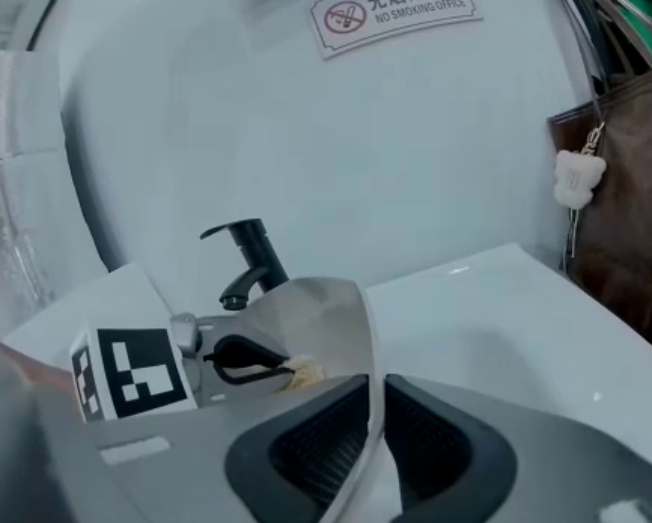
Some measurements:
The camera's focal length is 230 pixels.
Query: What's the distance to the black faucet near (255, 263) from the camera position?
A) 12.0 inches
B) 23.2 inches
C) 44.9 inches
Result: A
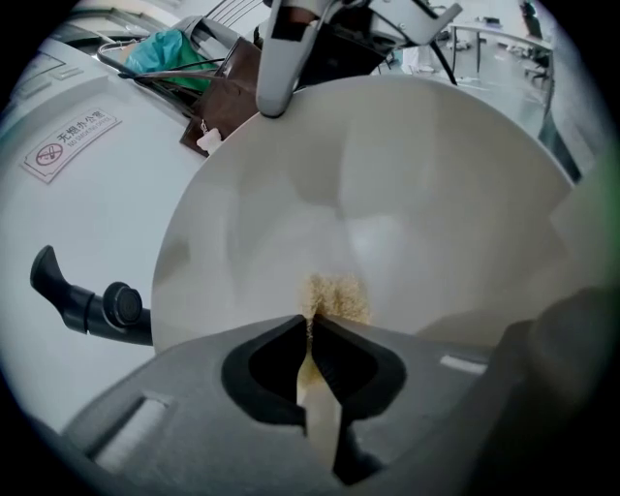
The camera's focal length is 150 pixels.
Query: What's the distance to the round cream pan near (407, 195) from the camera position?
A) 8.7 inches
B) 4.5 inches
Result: B
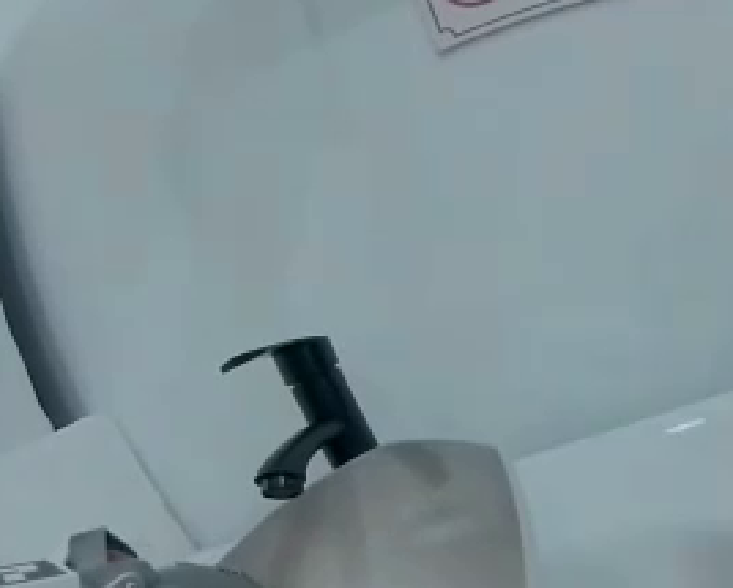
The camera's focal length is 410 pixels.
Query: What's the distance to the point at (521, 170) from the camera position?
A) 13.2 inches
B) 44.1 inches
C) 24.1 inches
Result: A
